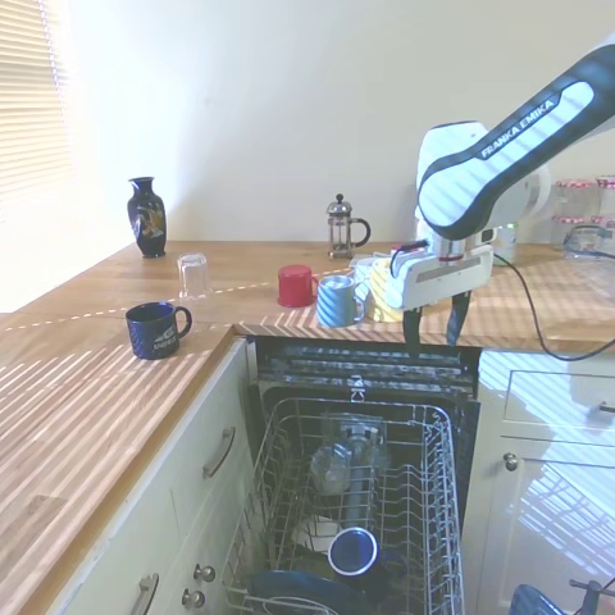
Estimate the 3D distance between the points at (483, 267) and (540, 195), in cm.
18.9
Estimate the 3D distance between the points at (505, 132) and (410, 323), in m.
0.33
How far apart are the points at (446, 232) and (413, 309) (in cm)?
17.9
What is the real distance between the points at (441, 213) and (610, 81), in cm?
19.9
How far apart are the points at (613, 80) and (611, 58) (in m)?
0.02
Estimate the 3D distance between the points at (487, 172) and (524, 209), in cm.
11.3
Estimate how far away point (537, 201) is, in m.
0.64
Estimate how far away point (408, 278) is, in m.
0.73
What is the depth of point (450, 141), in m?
0.68
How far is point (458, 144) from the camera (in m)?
0.68
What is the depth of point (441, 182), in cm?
59.8
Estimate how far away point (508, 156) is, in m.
0.54
